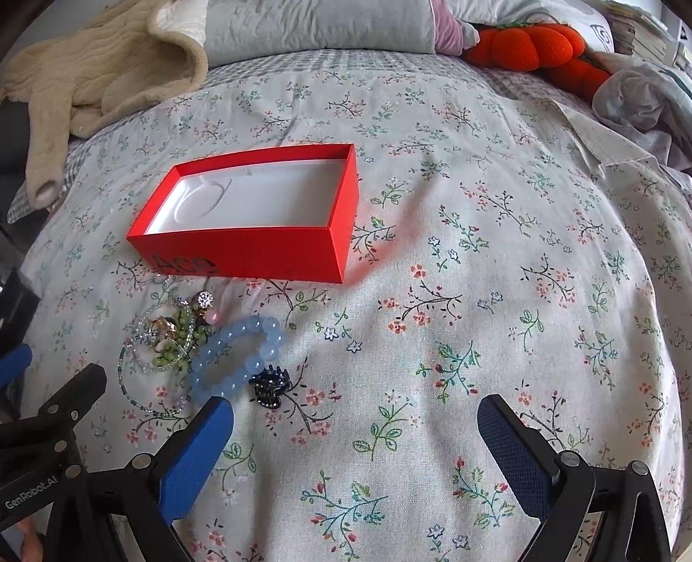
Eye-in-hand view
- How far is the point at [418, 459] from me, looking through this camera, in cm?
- Measured from the camera, the point at [418, 459] is 13.7 centimetres away.
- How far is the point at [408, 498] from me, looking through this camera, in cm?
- Measured from the camera, the point at [408, 498] is 12.3 centimetres away.
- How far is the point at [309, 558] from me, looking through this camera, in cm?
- Measured from the camera, the point at [309, 558] is 10.3 centimetres away.
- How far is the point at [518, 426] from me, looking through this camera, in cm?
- Measured from the camera, the point at [518, 426] is 7.1 centimetres away.
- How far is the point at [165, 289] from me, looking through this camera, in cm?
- Measured from the camera, the point at [165, 289] is 22.4 centimetres away.
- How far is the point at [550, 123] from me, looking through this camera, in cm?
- Measured from the camera, the point at [550, 123] is 33.8 centimetres away.
